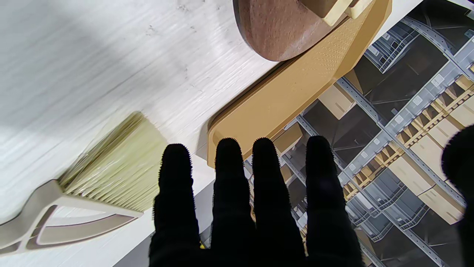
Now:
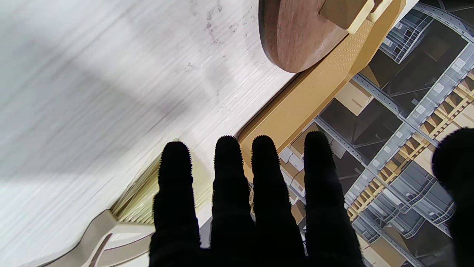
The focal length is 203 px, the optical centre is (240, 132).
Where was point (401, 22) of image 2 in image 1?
[389, 33]
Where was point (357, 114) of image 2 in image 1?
[339, 118]
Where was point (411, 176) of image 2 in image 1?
[384, 182]
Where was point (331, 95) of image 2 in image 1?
[315, 96]
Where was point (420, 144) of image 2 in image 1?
[395, 152]
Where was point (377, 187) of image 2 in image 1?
[351, 190]
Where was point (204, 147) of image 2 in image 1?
[172, 127]
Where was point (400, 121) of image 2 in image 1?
[379, 129]
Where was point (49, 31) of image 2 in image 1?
out of view
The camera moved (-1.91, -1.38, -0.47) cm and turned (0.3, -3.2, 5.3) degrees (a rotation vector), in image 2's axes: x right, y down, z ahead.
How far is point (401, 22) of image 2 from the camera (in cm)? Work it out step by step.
Match in image 1: (389, 33)
Lens distortion: small
Without the rotation = (389, 33) rotated by (-0.3, 3.2, -5.3) degrees = (396, 16)
Disparity in y = 16 - 22 = -6 px, too small to triangulate
Depth by eye: about 55.0 cm
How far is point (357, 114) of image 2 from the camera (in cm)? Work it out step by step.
Match in image 1: (339, 118)
Lens distortion: small
Without the rotation = (339, 118) rotated by (-0.3, 3.2, -5.3) degrees = (352, 109)
Disparity in x = 352 - 357 = -5 px, too small to triangulate
Depth by eye: about 57.2 cm
